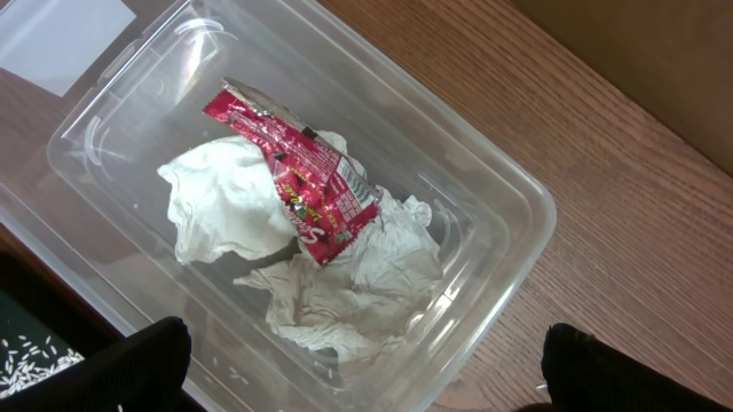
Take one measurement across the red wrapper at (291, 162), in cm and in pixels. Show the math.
Real span ≈ 12.9 cm
Endpoints: (224, 84), (355, 237)
Span in pixels = √((355 − 224)² + (237 − 84)²) = 201 px
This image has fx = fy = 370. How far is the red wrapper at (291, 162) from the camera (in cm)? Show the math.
Distance = focal length × real span ÷ span in pixels = 370 × 12.9 ÷ 201 = 23.7 cm
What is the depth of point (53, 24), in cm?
23.5
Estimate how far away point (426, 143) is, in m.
0.284
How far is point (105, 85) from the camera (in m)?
0.292
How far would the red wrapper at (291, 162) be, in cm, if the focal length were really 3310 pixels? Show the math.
Distance = focal length × real span ÷ span in pixels = 3310 × 12.9 ÷ 201 = 212.4 cm
